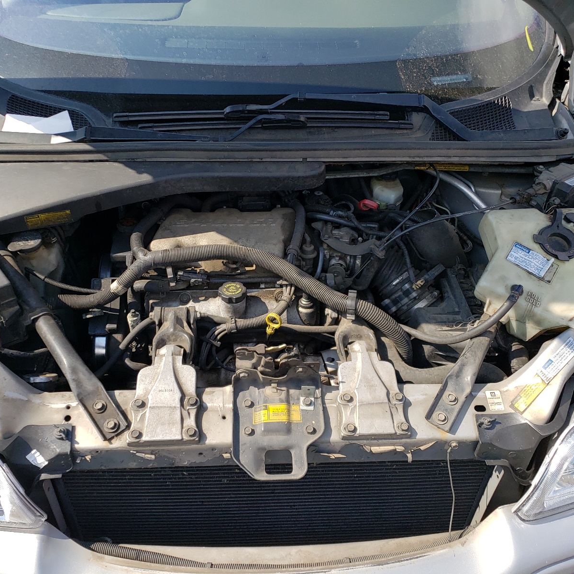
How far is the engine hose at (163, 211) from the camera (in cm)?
121.3
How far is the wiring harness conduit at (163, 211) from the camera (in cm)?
121.3
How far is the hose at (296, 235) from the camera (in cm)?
120.0
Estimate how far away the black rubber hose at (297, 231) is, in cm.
120.0
